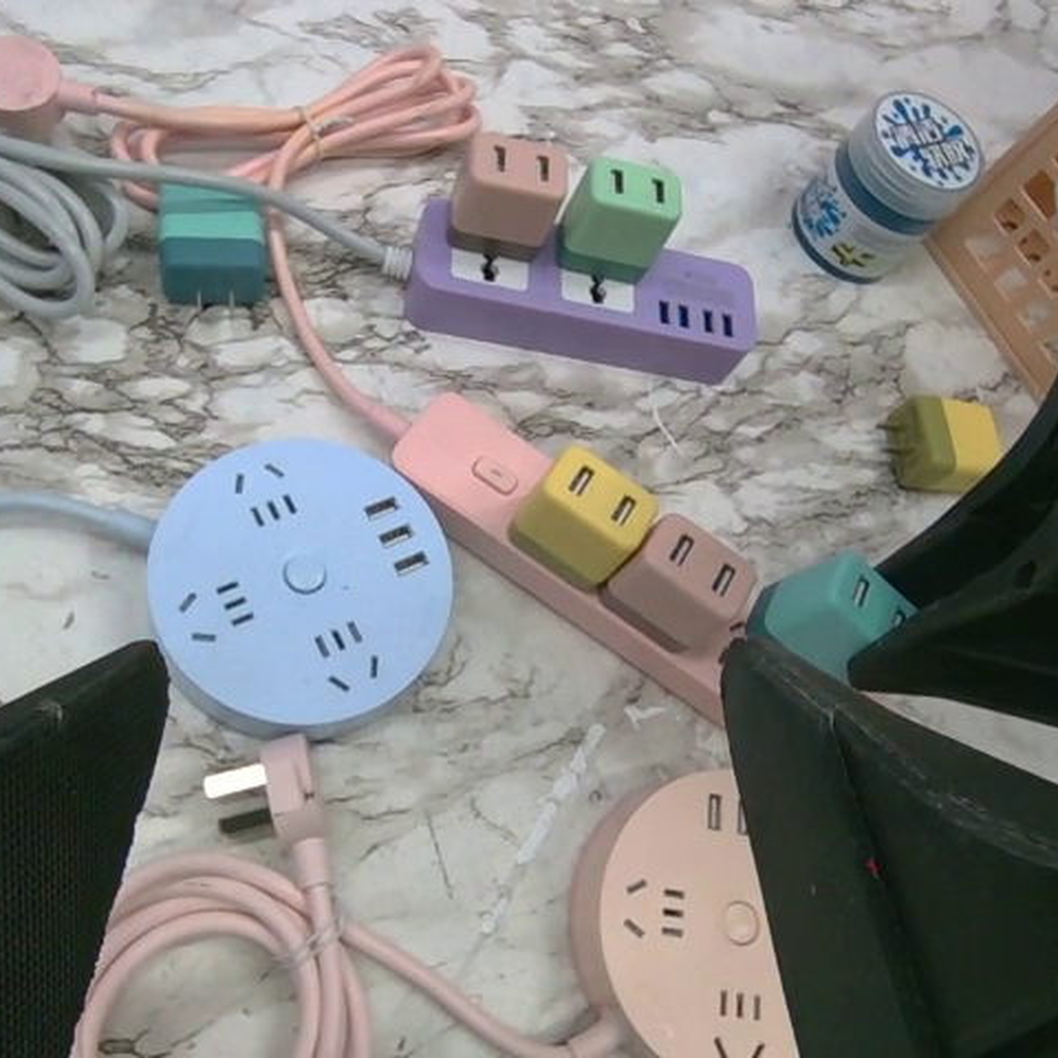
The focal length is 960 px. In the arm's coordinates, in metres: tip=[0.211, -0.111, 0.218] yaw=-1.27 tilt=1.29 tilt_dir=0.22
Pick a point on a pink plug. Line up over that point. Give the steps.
Pink plug: pixel (25, 98)
Spot straight below the gripper: (322, 806)
Error right in the picture ≈ -0.134 m
Error up in the picture ≈ 0.266 m
Picture right, in the arm's axes = (cos(yaw), sin(yaw)) = (cos(-1.27), sin(-1.27)) = (0.296, -0.955)
Picture up, in the arm's axes = (-sin(yaw), cos(yaw)) = (0.955, 0.296)
Move = error right × picture right + error up × picture up = -0.134 × (0.296, -0.955) + 0.266 × (0.955, 0.296) = (0.214, 0.207) m
Target = tip + move = (0.211, -0.111) + (0.214, 0.207) = (0.425, 0.096) m
Distance to move = √(0.214² + 0.207²) = 0.298 m
Already lined up (within 0.02 m)? 0.298 ≥ 0.02, so no
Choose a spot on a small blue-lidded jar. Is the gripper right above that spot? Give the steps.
Small blue-lidded jar: pixel (900, 175)
Spot straight below the gripper: (322, 806)
Error right in the picture ≈ 0.247 m
Error up in the picture ≈ 0.291 m
Picture right, in the arm's axes = (cos(yaw), sin(yaw)) = (cos(-1.27), sin(-1.27)) = (0.296, -0.955)
Picture up, in the arm's axes = (-sin(yaw), cos(yaw)) = (0.955, 0.296)
Move = error right × picture right + error up × picture up = 0.247 × (0.296, -0.955) + 0.291 × (0.955, 0.296) = (0.351, -0.150) m
Target = tip + move = (0.211, -0.111) + (0.351, -0.150) = (0.562, -0.261) m
Distance to move = √(0.351² + (-0.150)²) = 0.382 m
Lined up (within 0.02 m)? 0.382 ≥ 0.02, so no
